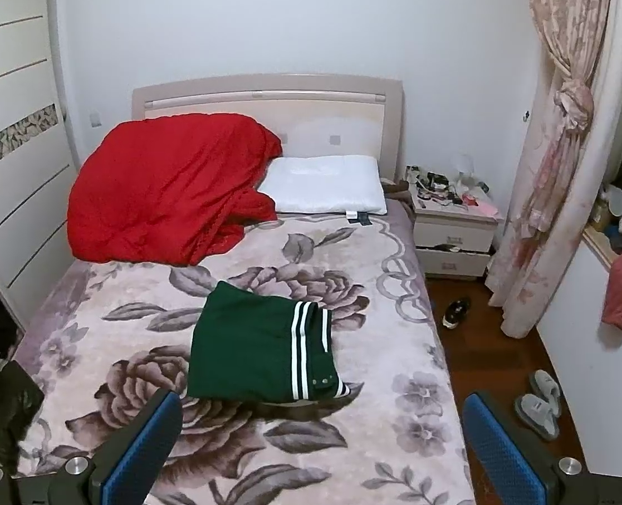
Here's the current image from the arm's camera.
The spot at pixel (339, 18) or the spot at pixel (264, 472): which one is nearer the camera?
The spot at pixel (264, 472) is in front.

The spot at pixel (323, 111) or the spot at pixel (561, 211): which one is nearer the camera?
The spot at pixel (561, 211) is in front.

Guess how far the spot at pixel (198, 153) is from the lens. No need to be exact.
It's roughly 1.4 meters from the lens.

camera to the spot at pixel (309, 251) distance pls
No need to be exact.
The depth is 1.3 meters.

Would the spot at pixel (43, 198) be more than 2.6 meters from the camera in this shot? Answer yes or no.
No.

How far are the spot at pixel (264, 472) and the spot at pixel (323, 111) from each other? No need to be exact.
Around 1.5 meters.

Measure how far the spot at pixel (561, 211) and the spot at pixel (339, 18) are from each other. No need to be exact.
About 1.3 meters.

